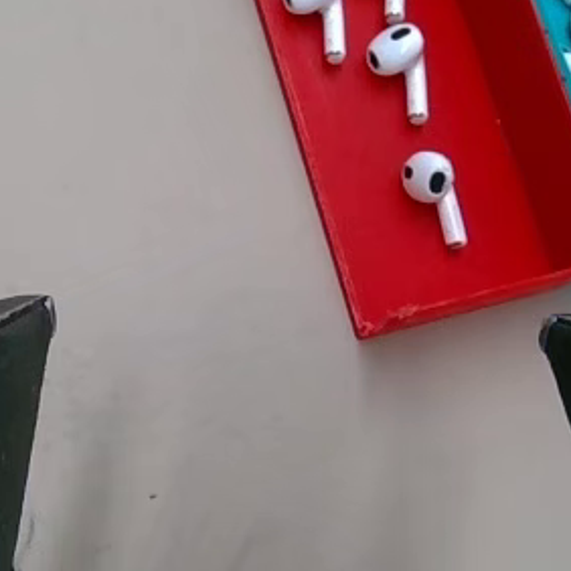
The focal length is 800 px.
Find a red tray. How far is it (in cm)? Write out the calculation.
Pixel: (543, 231)
Opposite edges: (286, 98), (536, 22)
Size in the image = sqrt((536 - 286)^2 + (98 - 22)^2) = 261 px
Actual size: about 7.8 cm
Distance from the camera = focal length * actual size / size in the image = 800 * 7.8 / 261 = 23.9 cm
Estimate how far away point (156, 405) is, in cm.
20.8
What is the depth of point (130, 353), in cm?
21.0
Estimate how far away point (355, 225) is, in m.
0.24
